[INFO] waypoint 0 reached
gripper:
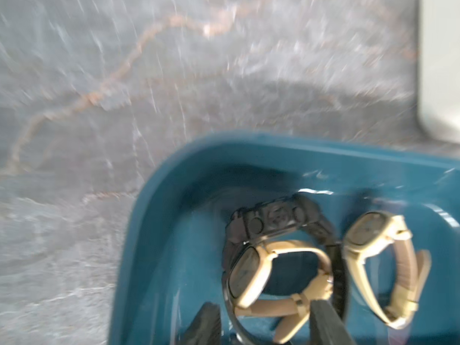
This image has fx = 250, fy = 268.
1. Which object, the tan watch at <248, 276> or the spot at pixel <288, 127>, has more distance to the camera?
The spot at pixel <288, 127>.
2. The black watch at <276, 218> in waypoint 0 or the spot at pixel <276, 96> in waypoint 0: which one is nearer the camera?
The black watch at <276, 218> in waypoint 0.
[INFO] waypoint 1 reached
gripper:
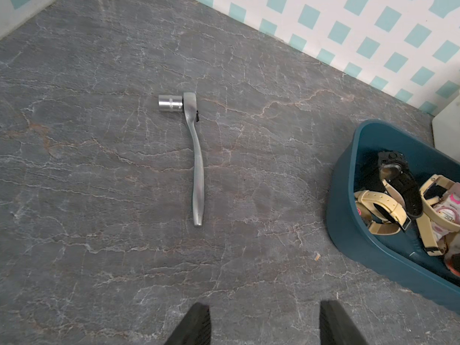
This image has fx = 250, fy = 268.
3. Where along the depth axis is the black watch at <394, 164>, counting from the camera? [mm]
288 mm.
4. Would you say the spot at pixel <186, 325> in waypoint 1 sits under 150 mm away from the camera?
Yes.
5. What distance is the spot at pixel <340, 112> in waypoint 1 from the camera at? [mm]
384 mm.
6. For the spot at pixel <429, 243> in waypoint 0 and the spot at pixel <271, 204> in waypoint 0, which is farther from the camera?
The spot at pixel <429, 243> in waypoint 0.
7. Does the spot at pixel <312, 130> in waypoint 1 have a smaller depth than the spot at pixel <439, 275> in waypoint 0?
No.
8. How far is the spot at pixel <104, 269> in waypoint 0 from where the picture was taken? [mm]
176 mm.
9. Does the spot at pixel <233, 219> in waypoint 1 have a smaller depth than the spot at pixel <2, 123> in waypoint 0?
No.
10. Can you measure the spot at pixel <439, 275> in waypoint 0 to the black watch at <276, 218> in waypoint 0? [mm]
154 mm.
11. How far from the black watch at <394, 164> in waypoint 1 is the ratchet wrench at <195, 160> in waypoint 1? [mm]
239 mm.
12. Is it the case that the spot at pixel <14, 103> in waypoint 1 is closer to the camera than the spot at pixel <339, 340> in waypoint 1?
No.
